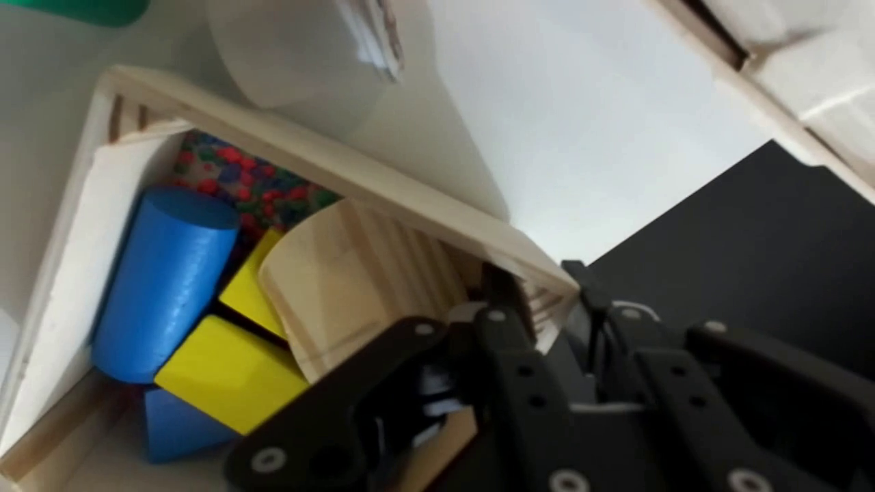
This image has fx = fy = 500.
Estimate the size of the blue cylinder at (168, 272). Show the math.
True size: about 7.2 cm
Edge pixels: (129, 382), (197, 193)
Apparent size = sqrt((197 - 129)^2 + (382 - 193)^2) = 201 px
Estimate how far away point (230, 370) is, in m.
0.184
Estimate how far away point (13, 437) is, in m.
0.162
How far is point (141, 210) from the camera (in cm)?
16.3
